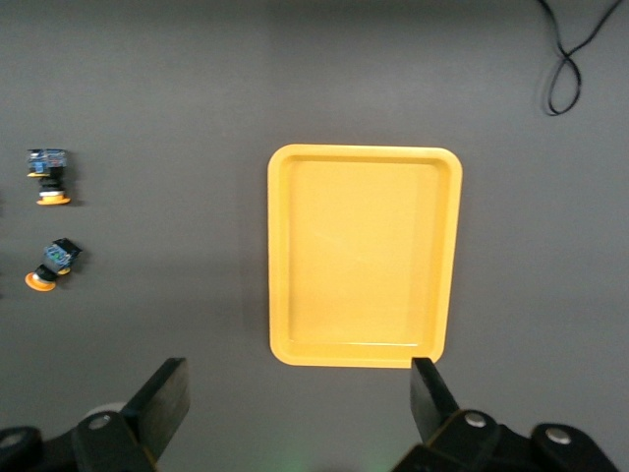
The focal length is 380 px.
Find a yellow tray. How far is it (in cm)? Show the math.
Location: (364, 216)
Endpoints: (360, 365), (365, 146)
Apparent size = sqrt((365 - 360)**2 + (365 - 146)**2) = 219 px
True size ~ 32.9 cm
Distance from the camera = focal length * true size / apparent size = 380 * 32.9 / 219 = 57.1 cm
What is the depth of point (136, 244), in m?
0.582
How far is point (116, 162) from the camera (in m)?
0.554
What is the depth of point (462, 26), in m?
0.500
